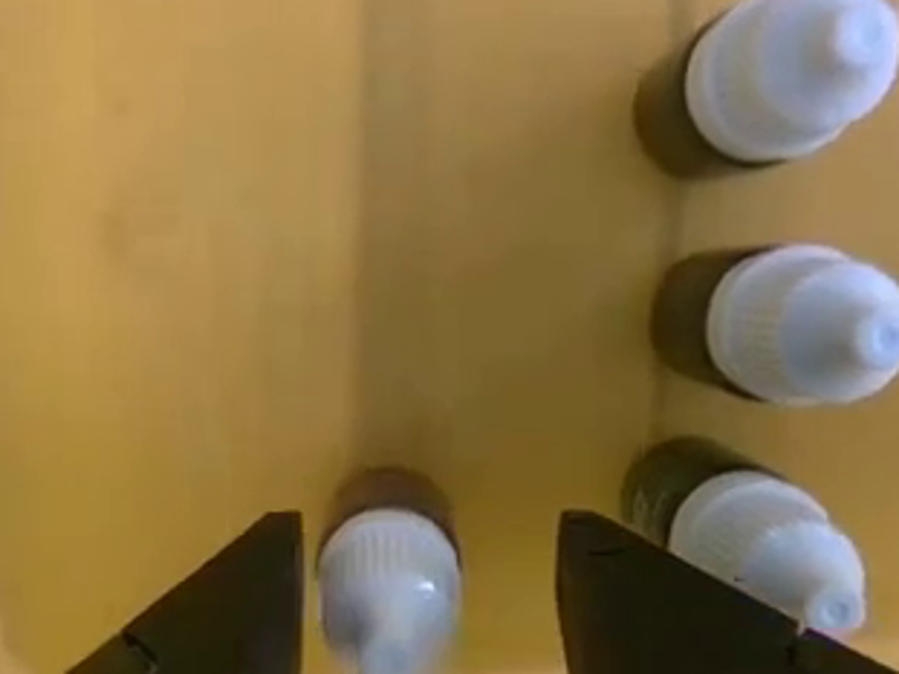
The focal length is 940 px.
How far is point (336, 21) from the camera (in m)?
0.134
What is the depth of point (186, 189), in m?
0.138
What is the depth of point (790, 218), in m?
0.135
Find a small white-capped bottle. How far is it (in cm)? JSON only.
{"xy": [784, 70], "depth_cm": 9.2}
